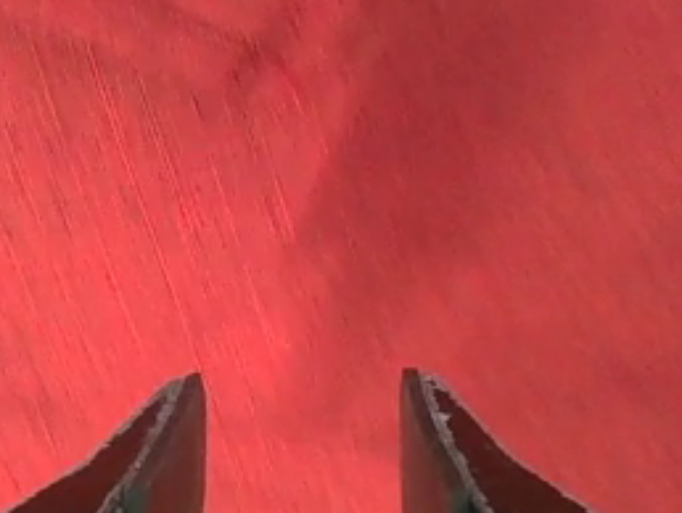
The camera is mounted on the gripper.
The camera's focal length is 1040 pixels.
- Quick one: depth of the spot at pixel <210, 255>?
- Approximately 194 mm
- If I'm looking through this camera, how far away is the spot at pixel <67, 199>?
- Approximately 192 mm
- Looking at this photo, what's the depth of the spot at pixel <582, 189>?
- Approximately 186 mm
